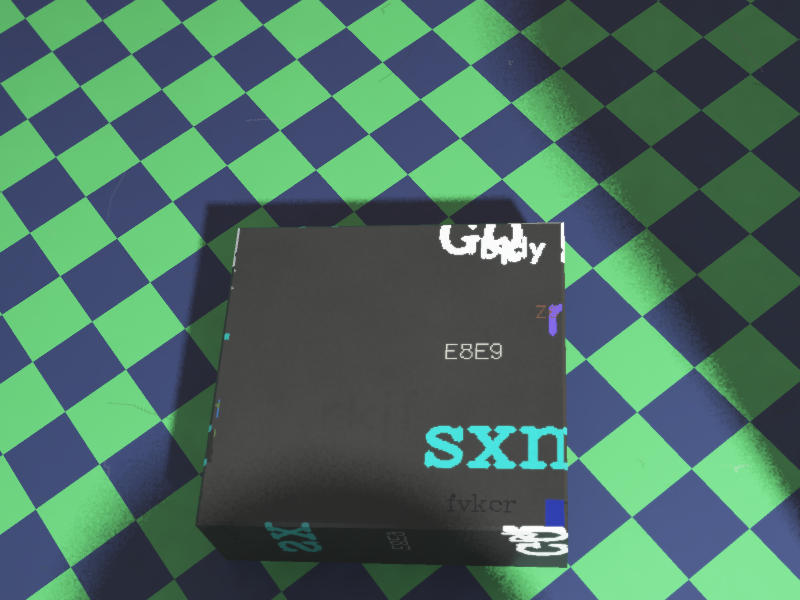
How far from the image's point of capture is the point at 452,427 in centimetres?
25.7

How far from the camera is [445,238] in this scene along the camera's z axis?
0.923ft

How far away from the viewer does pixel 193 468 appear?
0.29 metres

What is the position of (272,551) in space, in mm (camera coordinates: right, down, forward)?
(-30, 59, 270)

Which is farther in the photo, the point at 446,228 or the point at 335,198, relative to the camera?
the point at 335,198

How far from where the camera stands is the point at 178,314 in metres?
0.32

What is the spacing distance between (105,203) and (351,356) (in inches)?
4.27

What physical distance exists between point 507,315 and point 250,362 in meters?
0.06

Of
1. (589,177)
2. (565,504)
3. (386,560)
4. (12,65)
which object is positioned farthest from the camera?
(12,65)

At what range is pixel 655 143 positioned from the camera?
1.059 feet

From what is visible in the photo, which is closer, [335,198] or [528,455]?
[528,455]

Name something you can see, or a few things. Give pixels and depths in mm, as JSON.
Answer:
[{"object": "box", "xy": [392, 397], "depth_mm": 263}]

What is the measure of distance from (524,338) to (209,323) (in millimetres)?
93

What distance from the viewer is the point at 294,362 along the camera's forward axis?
27.0 centimetres

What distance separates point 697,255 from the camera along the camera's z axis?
0.30 m

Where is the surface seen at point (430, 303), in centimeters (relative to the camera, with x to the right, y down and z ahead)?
(0.7, 0.1, 27.3)

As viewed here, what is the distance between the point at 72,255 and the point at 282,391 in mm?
97

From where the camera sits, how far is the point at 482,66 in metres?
0.34
